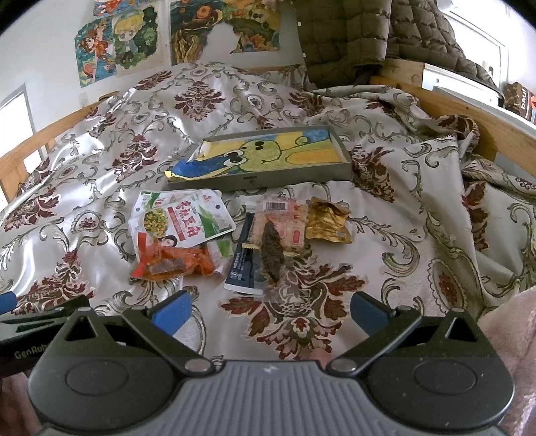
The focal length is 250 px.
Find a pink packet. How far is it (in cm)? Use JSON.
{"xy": [289, 221], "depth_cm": 34.3}
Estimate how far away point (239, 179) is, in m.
0.442
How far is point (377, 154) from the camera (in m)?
0.425
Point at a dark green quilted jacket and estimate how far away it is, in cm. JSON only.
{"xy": [352, 36], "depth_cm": 56.6}
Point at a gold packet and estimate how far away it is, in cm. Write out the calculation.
Pixel: (326, 221)
Endpoints: (307, 217), (345, 222)
Size in the image = sqrt((345 - 307)**2 + (222 - 217)**2) = 38 px
True size ~ 5.9 cm
Distance = focal length * true size / size in the image = 250 * 5.9 / 38 = 38.8 cm
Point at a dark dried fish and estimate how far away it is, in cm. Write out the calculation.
Pixel: (273, 250)
Endpoints: (259, 254), (283, 251)
Size in the image = sqrt((283 - 259)**2 + (254 - 251)**2) = 24 px
True size ~ 2.9 cm
Distance = focal length * true size / size in the image = 250 * 2.9 / 24 = 30.2 cm
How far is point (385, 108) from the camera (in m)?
0.522
